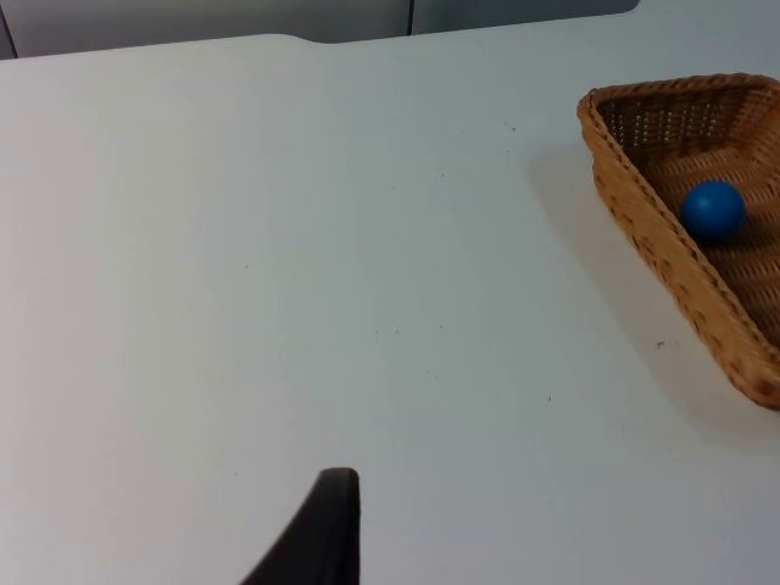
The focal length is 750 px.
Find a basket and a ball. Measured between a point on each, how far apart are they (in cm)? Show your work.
Basket: at (652, 244), depth ≈ 52.9 cm
Ball: at (713, 209), depth ≈ 54.4 cm
Difference across the image ≈ 5.5 cm
Depth difference = 54.4 - 52.9 = 1.5 cm
Straight-line distance = √(difference across the image² + depth difference²) = √(5.5² + 1.5²) = 5.7 cm
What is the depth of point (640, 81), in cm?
74.9
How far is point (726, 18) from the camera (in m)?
0.856
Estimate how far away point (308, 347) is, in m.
0.489
